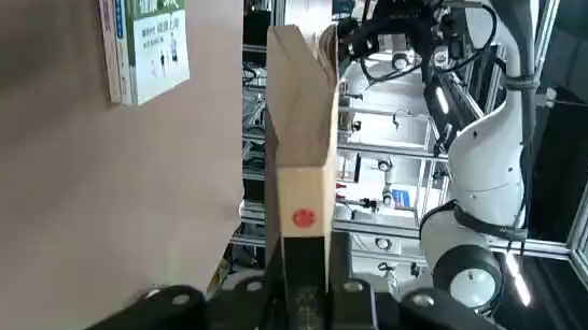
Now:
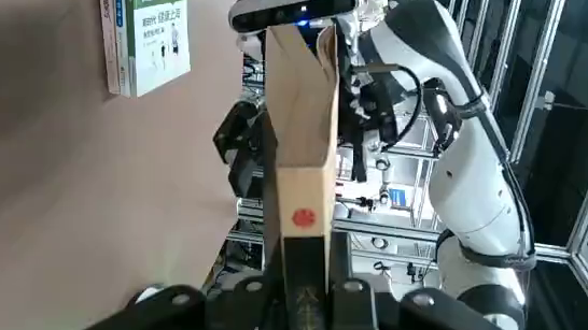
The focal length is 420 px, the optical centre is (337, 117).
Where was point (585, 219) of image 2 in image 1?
[585, 212]
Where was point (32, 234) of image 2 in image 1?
[40, 240]
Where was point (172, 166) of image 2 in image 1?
[174, 171]
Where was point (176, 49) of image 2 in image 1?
[175, 58]
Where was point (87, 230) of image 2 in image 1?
[93, 235]
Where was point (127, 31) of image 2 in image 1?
[127, 42]
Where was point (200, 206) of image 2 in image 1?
[203, 211]
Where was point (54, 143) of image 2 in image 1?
[59, 152]
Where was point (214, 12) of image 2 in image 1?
[212, 20]
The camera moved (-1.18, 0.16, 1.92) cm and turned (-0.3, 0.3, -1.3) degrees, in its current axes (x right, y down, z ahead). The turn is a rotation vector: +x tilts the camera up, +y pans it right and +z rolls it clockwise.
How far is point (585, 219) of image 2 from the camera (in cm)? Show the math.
Same point in image 1: (585, 212)
Lens distortion: small
Without the rotation = (585, 212) rotated by (0.3, -0.3, 1.3) degrees = (580, 215)
Shift in x = 580 - 585 = -5 px, too small to triangulate
Depth by eye ~ 135.0 cm
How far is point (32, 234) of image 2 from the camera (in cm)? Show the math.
Same point in image 1: (40, 240)
Lens distortion: small
Without the rotation = (40, 240) rotated by (0.3, -0.3, 1.3) degrees = (34, 231)
Shift in y = 231 - 234 = -3 px, too small to triangulate
Depth by eye ~ 48.6 cm
